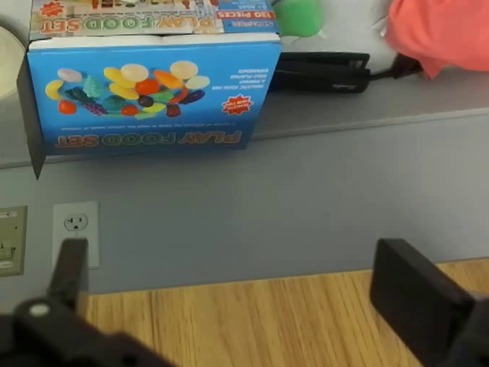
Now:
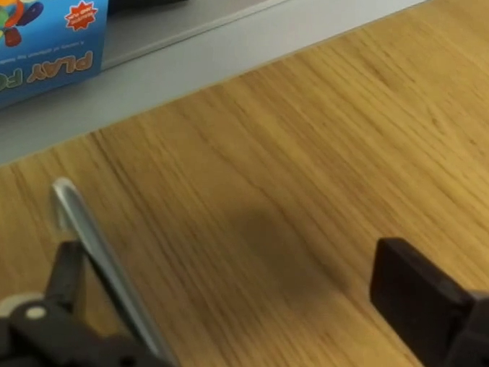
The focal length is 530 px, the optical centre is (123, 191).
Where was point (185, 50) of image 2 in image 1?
[339, 141]
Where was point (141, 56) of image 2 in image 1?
[294, 136]
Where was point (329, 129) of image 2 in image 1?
[321, 341]
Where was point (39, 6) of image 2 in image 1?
[201, 92]
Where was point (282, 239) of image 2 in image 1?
out of view
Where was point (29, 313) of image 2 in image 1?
on the gripper
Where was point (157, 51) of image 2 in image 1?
[311, 135]
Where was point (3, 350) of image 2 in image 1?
on the gripper
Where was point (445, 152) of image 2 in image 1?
out of view
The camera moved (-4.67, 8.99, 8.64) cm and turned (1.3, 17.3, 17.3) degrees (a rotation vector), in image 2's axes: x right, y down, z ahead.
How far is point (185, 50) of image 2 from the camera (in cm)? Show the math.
In image 1: (339, 141)
Lens distortion: small
Corrected for the turn = (339, 141) rotated by (-1.3, -17.3, -17.3) degrees = (149, 121)
Disparity in y = 121 - 50 = 71 px
Pixels from centre = 121 - 191 = -70 px
Depth = (focal length * move down - pixels from centre * move ahead) / disparity = (530 * 8.99 - (-70) * 8.64) / 71 = (4764.7 - (-604.8)) / 71 = 5369.5 / 71 = 75.6 cm
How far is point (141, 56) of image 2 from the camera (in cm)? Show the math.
In image 1: (294, 136)
Lens distortion: small
Corrected for the turn = (294, 136) rotated by (-1.3, -17.3, -17.3) degrees = (110, 127)
Disparity in y = 127 - 56 = 71 px
Pixels from centre = 127 - 191 = -64 px
Depth = (focal length * move down - pixels from centre * move ahead) / disparity = (530 * 8.99 - (-64) * 8.64) / 71 = (4764.7 - (-552.96)) / 71 = 5317.66 / 71 = 74.9 cm
